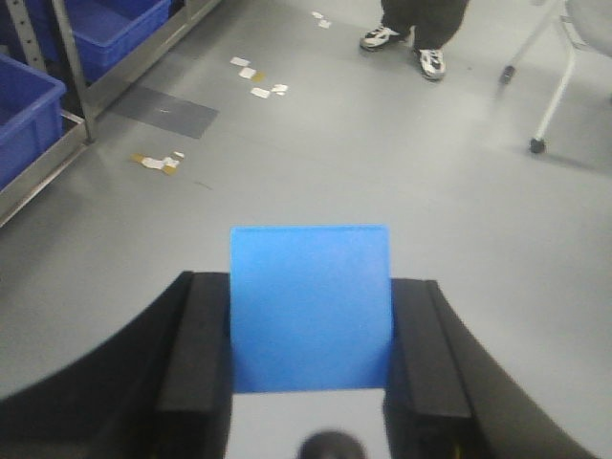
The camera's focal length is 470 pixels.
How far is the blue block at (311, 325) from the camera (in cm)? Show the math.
True size ≈ 3.7 cm
Edge pixels: (309, 226), (313, 389)
Size in the image = √((313 − 309)² + (389 − 226)²) = 163 px
Distance = focal length × true size / size in the image = 470 × 3.7 / 163 = 10.7 cm
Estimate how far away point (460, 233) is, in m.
1.490
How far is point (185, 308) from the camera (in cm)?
10.2
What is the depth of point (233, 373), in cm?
10.6
